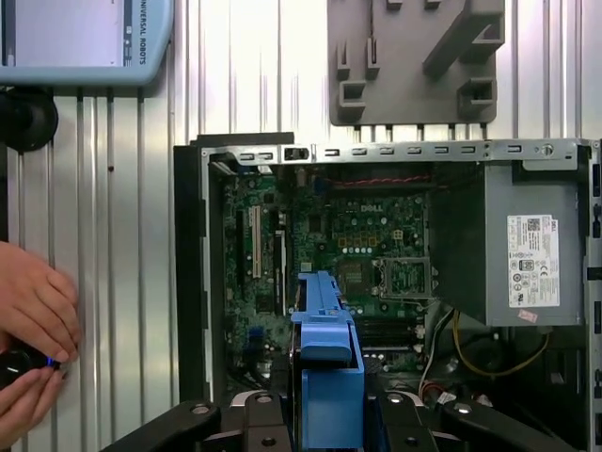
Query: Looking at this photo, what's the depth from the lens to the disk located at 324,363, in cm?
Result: 12.9cm.
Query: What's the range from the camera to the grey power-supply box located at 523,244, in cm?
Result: Roughly 31.3cm from the viewpoint.
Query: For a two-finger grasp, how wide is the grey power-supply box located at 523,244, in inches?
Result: About 5.9in.
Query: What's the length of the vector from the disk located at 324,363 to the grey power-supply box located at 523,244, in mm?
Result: Best guess: 260mm.
